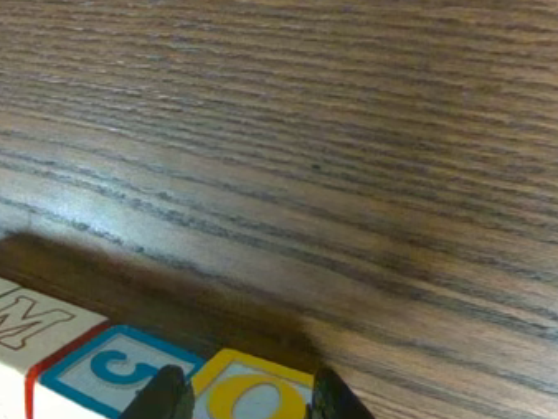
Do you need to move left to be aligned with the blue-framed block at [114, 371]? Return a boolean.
true

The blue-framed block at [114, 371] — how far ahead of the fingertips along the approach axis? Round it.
Approximately 2 cm.

